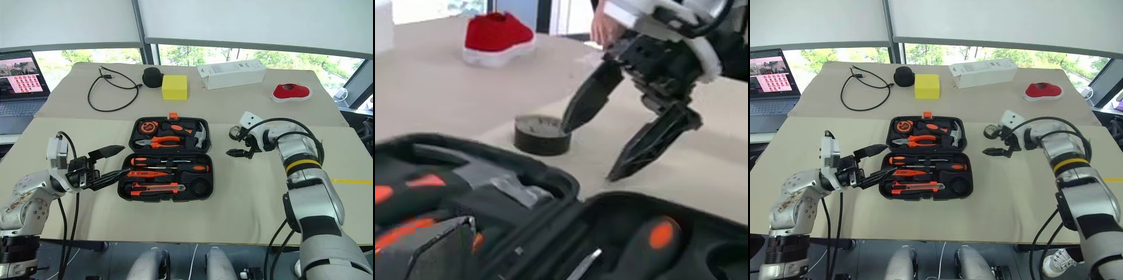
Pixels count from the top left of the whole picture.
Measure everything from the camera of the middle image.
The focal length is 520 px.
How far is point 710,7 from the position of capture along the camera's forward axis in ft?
1.197

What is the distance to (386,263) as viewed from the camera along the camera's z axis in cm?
7.4

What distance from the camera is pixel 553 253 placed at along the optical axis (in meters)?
0.257

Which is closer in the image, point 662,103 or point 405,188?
point 405,188

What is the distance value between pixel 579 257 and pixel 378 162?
0.146 metres

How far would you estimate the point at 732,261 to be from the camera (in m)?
0.277

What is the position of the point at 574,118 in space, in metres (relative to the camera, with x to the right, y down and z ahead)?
(0.011, -0.016, 0.426)

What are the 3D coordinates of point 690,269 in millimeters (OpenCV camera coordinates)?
(66, 66, 254)

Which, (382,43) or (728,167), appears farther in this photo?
(382,43)

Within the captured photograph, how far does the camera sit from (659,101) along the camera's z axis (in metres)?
0.386

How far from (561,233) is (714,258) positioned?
85 mm

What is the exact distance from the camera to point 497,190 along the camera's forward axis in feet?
1.036

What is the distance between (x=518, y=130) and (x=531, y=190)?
0.130 metres

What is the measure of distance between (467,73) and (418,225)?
0.401 m

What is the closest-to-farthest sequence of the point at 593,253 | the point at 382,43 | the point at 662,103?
the point at 593,253 → the point at 662,103 → the point at 382,43

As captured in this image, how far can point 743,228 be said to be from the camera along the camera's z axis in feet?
0.954

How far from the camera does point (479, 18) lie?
2.197ft

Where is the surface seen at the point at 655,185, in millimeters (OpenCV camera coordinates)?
(73, 35, 398)

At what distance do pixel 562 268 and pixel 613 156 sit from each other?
20.3cm

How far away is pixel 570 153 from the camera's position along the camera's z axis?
441mm

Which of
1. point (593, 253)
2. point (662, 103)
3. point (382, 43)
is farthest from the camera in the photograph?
point (382, 43)

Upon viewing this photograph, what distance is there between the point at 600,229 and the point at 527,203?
0.150 feet
